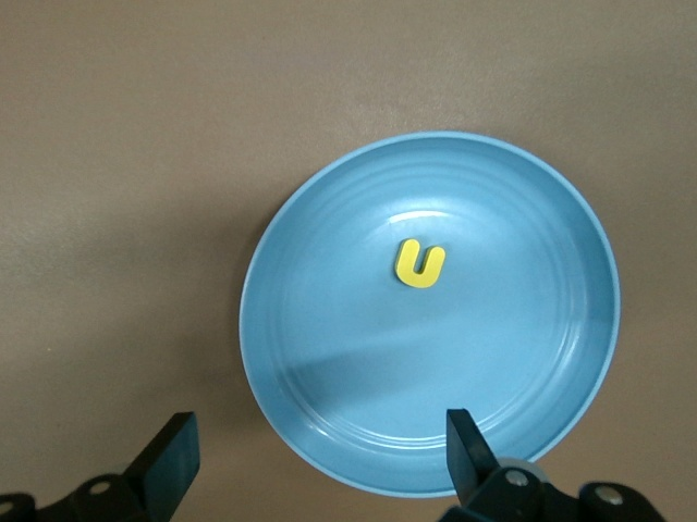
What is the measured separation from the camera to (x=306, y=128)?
21.7 cm

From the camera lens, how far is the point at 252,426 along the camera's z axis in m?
0.248

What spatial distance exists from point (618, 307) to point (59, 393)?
308 millimetres

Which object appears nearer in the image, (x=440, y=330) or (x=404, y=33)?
(x=404, y=33)

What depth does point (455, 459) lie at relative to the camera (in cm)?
13.5

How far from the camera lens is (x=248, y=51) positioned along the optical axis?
20.8 centimetres

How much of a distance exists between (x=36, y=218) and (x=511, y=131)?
0.253 metres

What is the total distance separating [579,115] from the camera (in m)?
0.223

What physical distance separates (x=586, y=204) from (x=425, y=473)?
170mm

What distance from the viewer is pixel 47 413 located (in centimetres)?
23.9

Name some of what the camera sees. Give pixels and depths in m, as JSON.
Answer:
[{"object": "blue plate", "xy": [328, 436], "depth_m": 0.237}]

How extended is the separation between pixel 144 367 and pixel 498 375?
0.663ft

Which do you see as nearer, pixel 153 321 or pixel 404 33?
pixel 404 33

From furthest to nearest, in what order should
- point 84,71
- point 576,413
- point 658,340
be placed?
point 658,340 → point 576,413 → point 84,71

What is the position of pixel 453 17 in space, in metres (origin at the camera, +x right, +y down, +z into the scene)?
(0.052, -0.123, 0.210)

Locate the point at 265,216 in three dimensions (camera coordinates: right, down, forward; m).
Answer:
(-0.045, -0.024, 0.224)

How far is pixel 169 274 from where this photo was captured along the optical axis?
0.227m

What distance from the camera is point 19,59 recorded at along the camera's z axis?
203 millimetres
